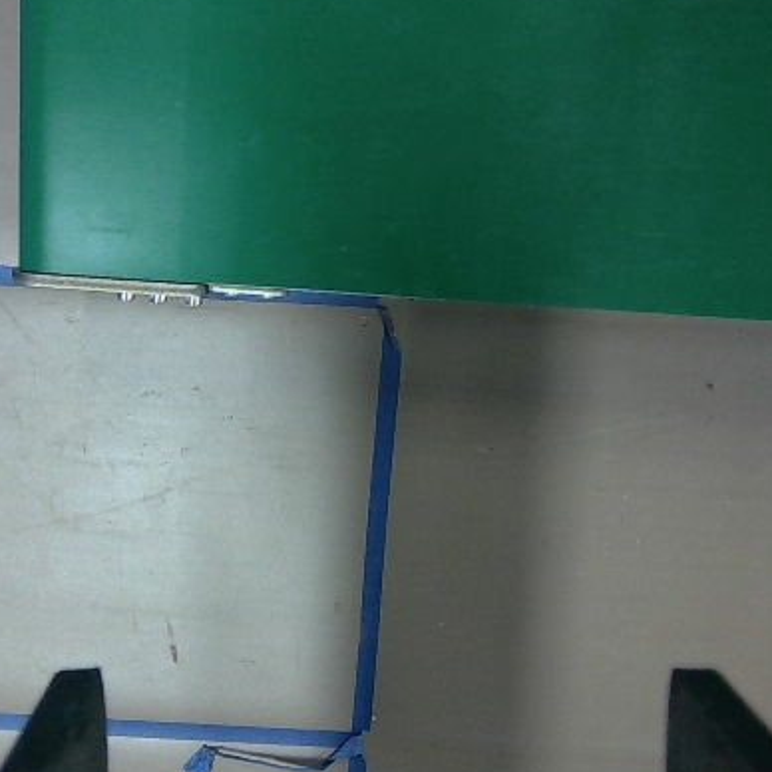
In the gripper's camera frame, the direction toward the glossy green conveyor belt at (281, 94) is up.
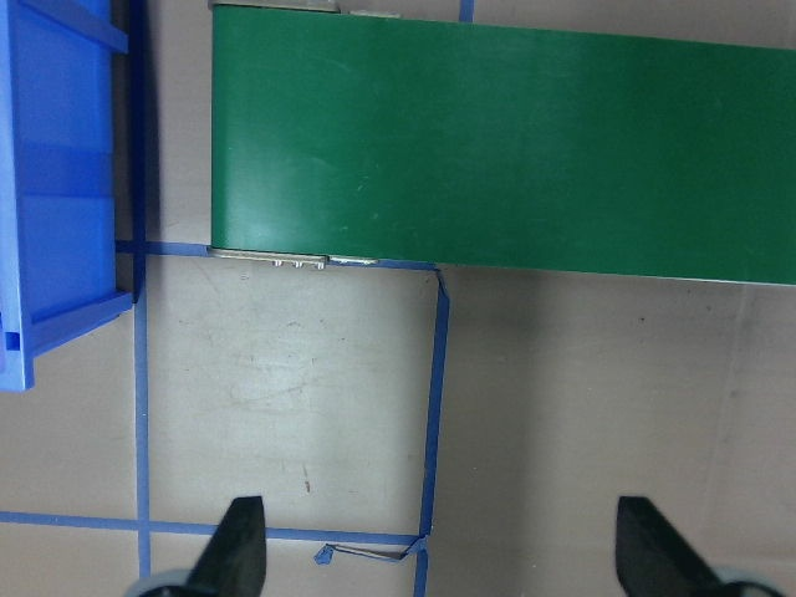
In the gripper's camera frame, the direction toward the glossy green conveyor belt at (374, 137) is up.
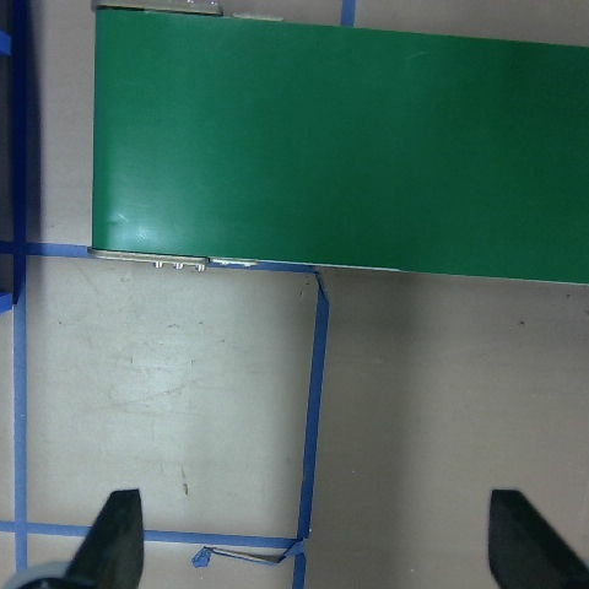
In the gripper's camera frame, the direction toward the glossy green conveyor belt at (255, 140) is up.
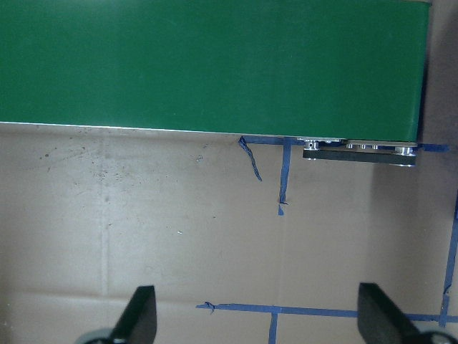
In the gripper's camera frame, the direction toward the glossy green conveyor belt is up.
